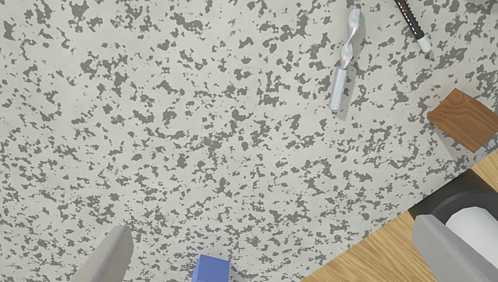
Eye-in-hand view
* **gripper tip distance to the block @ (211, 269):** 308 mm
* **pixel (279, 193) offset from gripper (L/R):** 32 mm right
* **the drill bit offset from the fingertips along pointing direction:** 198 mm
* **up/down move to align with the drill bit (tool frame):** 16 mm up
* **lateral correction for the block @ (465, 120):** right
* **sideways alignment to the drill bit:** 82 mm right
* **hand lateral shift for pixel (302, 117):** 51 mm right
